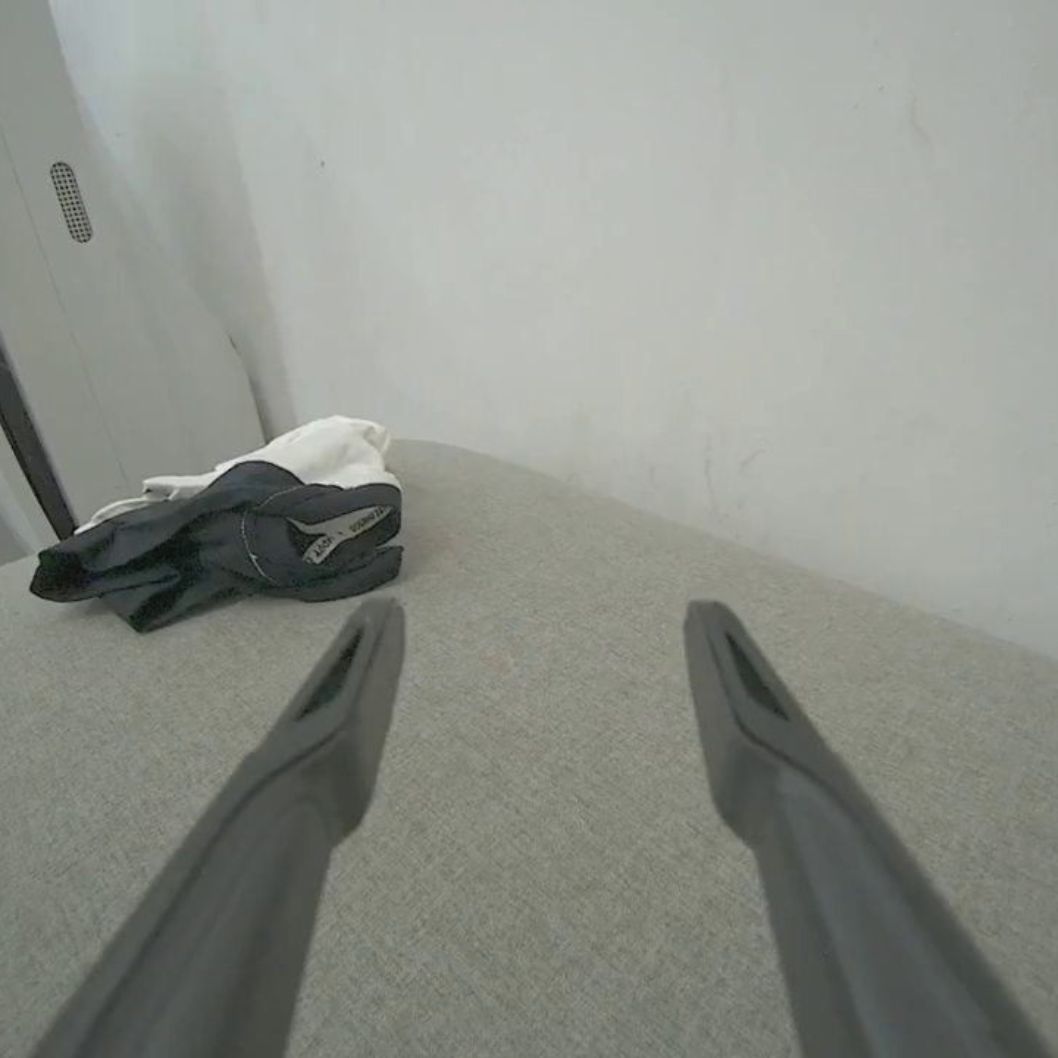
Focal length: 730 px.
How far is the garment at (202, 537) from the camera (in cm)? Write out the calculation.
Real size ≈ 19.3 cm
Endpoints: (35, 575), (400, 493)
Size in the image = sqrt((400 - 35)^2 + (575 - 493)^2) = 374 px
Depth = focal length * real size / size in the image = 730 * 19.3 / 374 = 37.7 cm
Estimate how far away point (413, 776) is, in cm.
26.1
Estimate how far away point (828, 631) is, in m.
0.352
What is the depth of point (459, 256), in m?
0.724
